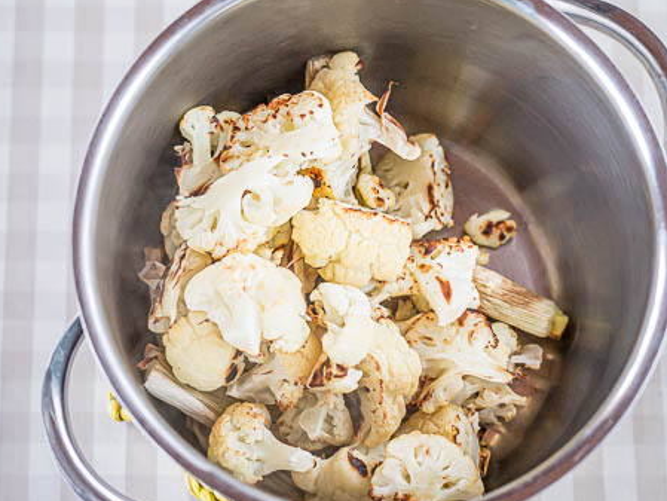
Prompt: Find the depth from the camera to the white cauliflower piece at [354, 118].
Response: About 46.2 cm.

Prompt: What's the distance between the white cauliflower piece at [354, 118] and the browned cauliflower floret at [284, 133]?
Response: About 2.7 cm.

